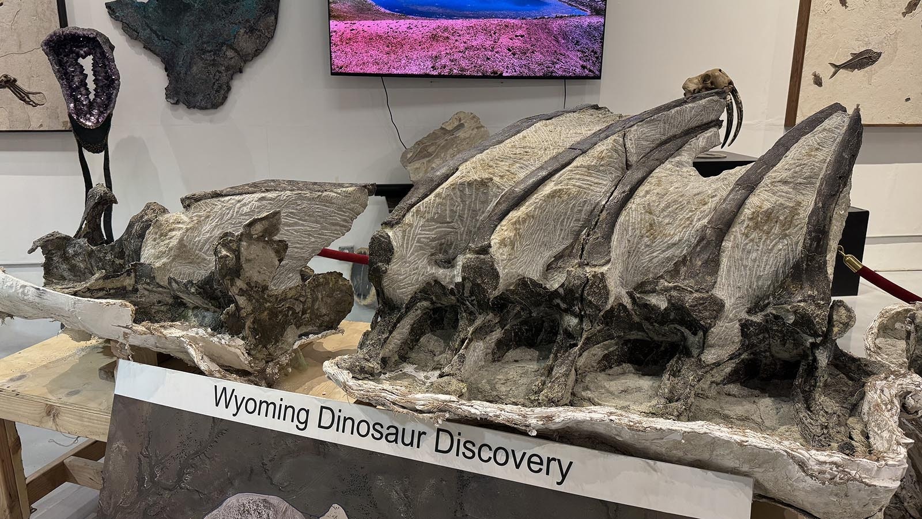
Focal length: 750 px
### How far is the grey fossil bone located at (444,144) from where the picture was taken in meters? Format: JSON
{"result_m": 3.91}

### How much distance lies between the power cord located at (391,111) and the wooden support beam located at (64,472), point to point in meters? Format: JSON
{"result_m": 2.33}

### Range to the wooden support beam located at (64,472) in meters? Format: JSON
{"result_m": 2.51}

